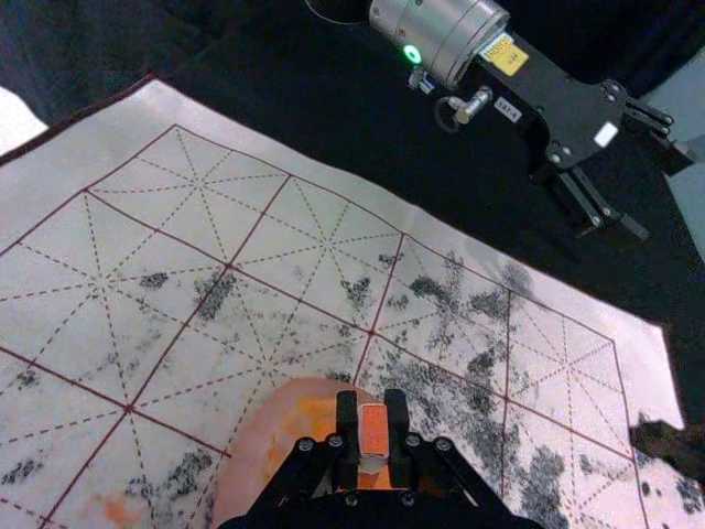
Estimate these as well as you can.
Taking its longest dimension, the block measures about 2.4 cm.
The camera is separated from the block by 14.9 cm.
